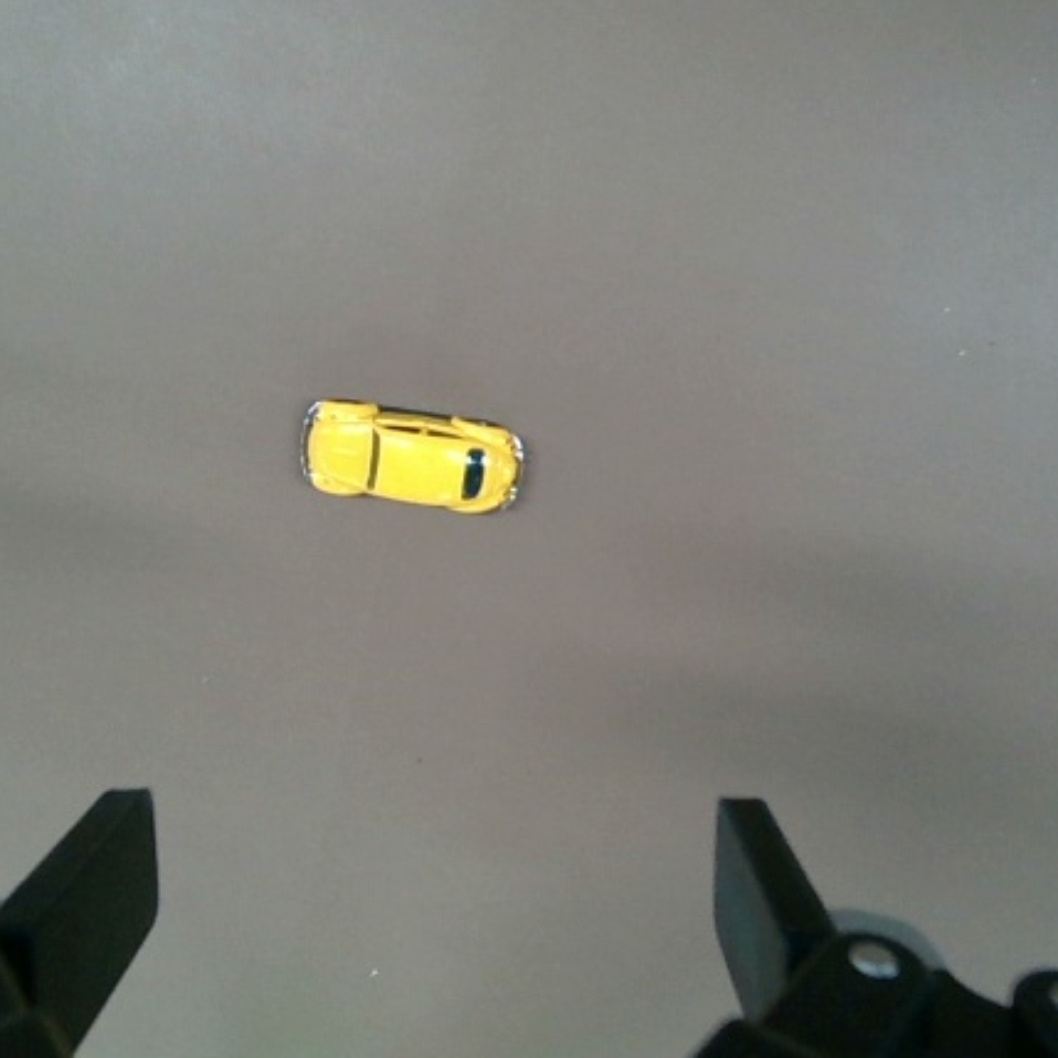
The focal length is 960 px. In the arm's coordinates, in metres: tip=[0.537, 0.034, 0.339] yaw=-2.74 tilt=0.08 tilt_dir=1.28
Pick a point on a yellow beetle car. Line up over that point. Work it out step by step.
Yellow beetle car: at (459, 464)
Going straight down, the gripper lands at: (513, 473)
Gap right in the picture ~ -0.025 m
Gap up in the picture ~ 0.007 m
Picture right, in the arm's axes = (cos(yaw), sin(yaw)) = (cos(-2.74), sin(-2.74)) = (-0.920, -0.391)
Picture up, in the arm's axes = (-sin(yaw), cos(yaw)) = (0.391, -0.920)
Move = gap right * picture right + gap up * picture up = -0.025 * (-0.920, -0.391) + 0.007 * (0.391, -0.920) = (0.026, 0.003) m
New position = tip + move = (0.537, 0.034) + (0.026, 0.003) = (0.563, 0.037) m
Length of the move = sqrt(0.026**2 + 0.003**2) = 0.026 m
Lined up before moving (within 0.02 m)? 0.026 >= 0.02, so no
